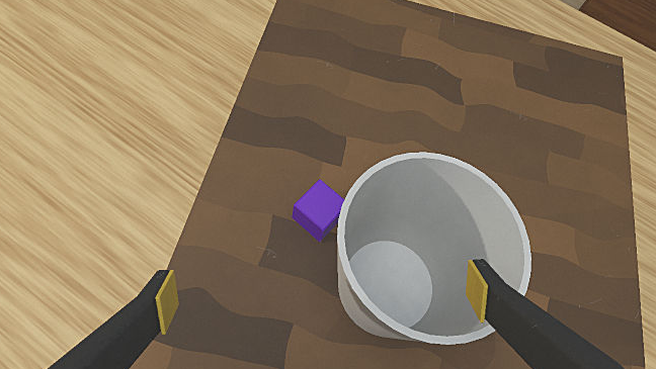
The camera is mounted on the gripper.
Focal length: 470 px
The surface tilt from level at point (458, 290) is 82 degrees.
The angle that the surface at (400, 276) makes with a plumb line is 90 degrees.
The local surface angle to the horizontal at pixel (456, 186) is 82 degrees.
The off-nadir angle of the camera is 25 degrees.
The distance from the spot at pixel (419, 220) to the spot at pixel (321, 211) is 2 inches.
